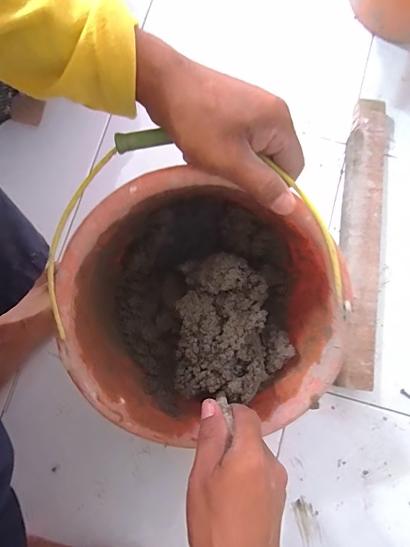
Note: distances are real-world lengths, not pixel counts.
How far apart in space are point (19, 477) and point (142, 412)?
267 mm

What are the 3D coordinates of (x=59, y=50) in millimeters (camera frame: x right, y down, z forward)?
(-91, -139, 220)

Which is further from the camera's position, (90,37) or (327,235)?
(327,235)

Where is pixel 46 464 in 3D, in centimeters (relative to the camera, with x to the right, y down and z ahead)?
(-22.7, 27.3, 50.4)

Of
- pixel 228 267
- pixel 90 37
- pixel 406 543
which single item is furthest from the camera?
pixel 406 543

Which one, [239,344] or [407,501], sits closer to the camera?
[239,344]

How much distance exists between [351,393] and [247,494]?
327mm

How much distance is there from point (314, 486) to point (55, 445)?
375mm

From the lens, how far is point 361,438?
0.52 metres

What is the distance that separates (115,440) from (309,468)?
0.924 ft

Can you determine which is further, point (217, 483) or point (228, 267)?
point (228, 267)

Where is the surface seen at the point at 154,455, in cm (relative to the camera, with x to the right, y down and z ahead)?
(-7.3, 26.5, 51.3)

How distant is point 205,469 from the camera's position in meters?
0.28

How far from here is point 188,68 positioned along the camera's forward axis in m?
0.23

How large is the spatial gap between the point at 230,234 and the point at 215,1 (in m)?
0.52

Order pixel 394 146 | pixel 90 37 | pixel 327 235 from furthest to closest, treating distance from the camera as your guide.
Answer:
1. pixel 394 146
2. pixel 327 235
3. pixel 90 37

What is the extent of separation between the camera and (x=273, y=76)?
624 mm

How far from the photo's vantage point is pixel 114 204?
0.931 ft

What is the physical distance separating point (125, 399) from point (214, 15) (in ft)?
2.26

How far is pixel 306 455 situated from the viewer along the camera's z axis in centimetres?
51.0

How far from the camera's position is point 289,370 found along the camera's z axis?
39.7 cm

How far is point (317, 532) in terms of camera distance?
49.3 centimetres

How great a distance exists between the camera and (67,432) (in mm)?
514
